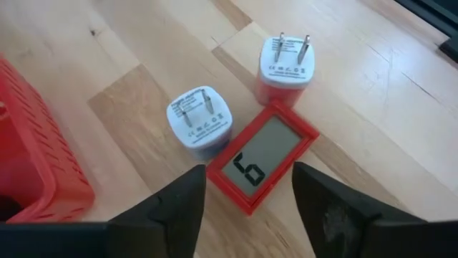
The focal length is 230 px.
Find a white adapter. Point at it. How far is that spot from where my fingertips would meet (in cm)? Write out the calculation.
Where the fingertips would meet: pixel (252, 171), depth ≈ 11.0 cm
White adapter: pixel (199, 115), depth ≈ 11.7 cm
Ahead = object depth - fingertip depth = 11.7 - 11.0 = 0.7 cm
Right of the fingertips ≈ -2.6 cm
Down from the fingertips ≈ -2.7 cm
Total distance = √(ahead² + right² + down²) = √(0.7² + (-2.6)² + (-2.7)²) = 3.8 cm
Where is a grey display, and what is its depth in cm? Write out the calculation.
Position in the image: (248, 169)
Opposite edges: (235, 184), (288, 127)
Span in pixels = √((288 - 235)² + (184 - 127)²) = 78 px
Actual span ≈ 4.5 cm
Depth = focal length · actual span / span in pixels = 230 · 4.5 / 78 = 13.3 cm
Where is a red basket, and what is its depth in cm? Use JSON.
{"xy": [44, 181], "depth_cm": 8.5}
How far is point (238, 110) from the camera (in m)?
0.16
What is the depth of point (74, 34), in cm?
18.1
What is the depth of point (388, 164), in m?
0.14
